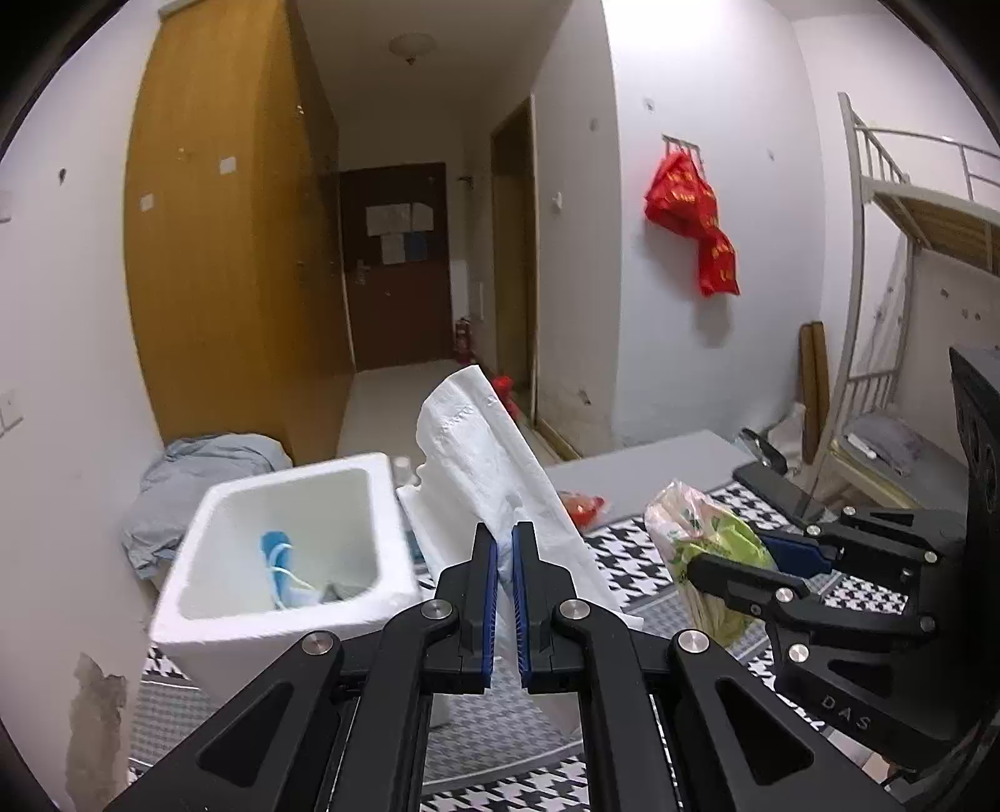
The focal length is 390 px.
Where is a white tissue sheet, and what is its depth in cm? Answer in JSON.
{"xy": [480, 472], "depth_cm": 12.5}
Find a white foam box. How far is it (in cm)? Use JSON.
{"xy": [217, 621], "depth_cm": 14.8}
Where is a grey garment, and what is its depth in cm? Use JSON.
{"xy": [175, 483], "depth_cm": 93.5}
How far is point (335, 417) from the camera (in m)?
2.328
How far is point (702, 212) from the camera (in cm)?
109.6
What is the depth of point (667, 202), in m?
1.070
